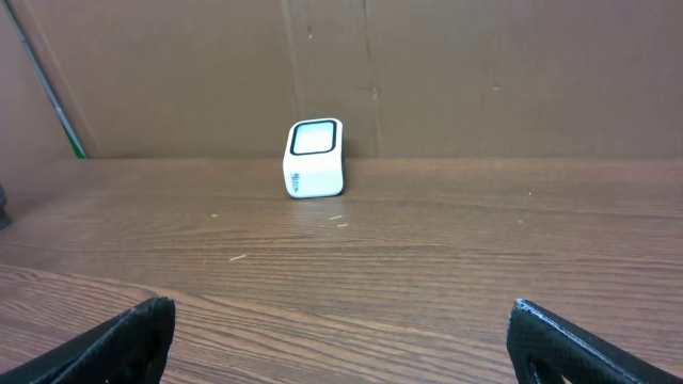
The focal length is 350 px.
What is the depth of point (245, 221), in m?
0.504
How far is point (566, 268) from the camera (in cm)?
33.7
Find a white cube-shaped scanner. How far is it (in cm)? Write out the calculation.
Pixel: (314, 150)
Opposite edges: (284, 158), (342, 158)
Apparent size = 342 - 284 = 58 px
Real size ~ 8.9 cm
Distance = focal length * real size / apparent size = 350 * 8.9 / 58 = 53.7 cm
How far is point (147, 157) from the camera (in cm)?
87.9
